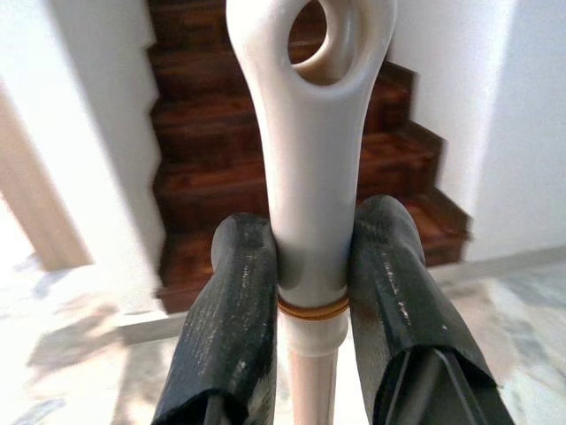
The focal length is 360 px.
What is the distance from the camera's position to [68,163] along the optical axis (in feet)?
2.58

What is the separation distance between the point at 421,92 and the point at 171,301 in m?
0.99

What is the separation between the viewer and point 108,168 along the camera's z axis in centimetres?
81.0

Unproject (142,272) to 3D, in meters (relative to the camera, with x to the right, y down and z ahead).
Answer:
(-0.368, 0.159, 0.930)

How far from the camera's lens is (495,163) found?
35.61 inches

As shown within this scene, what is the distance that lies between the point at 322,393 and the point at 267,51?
0.12 meters

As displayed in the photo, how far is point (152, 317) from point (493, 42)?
1.10m

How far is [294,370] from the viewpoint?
125mm

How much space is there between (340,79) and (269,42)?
0.01 metres

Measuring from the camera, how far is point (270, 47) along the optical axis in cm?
6.1

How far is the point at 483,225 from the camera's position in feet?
3.29

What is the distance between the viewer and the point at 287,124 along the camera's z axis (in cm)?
6.7

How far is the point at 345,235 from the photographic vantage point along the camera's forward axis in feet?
0.28

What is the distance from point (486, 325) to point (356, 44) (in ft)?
3.62

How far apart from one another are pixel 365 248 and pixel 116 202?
859 mm

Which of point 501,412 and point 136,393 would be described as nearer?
point 501,412

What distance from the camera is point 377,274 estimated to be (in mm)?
72

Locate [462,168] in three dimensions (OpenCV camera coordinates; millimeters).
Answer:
(488, -116, 990)

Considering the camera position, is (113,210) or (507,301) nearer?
(113,210)

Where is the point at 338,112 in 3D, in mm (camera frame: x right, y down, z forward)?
(10, -18, 65)

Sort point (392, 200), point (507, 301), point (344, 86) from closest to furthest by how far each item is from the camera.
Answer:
point (344, 86) < point (392, 200) < point (507, 301)

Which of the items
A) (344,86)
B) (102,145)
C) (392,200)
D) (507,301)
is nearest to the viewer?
(344,86)

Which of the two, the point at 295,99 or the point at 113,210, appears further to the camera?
the point at 113,210
